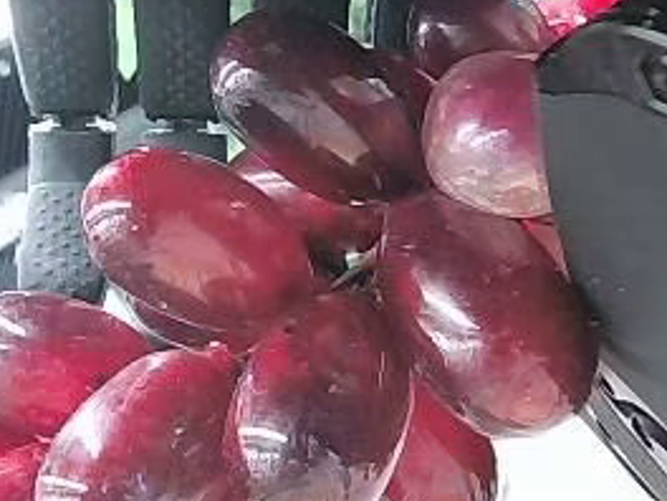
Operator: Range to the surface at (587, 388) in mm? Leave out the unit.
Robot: 90
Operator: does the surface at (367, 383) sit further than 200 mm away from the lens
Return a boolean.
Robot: false
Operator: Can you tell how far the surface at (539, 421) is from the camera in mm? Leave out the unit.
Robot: 89
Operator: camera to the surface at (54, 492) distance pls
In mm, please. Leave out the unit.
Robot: 81
